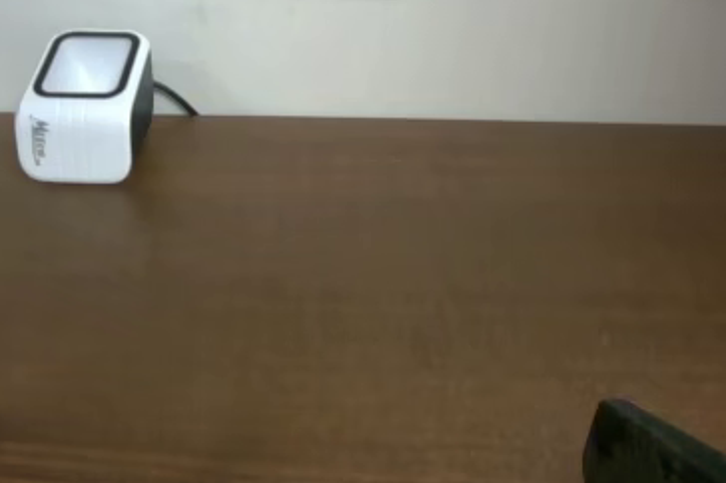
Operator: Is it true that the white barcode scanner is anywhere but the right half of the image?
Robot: yes
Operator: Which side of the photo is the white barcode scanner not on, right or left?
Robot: right
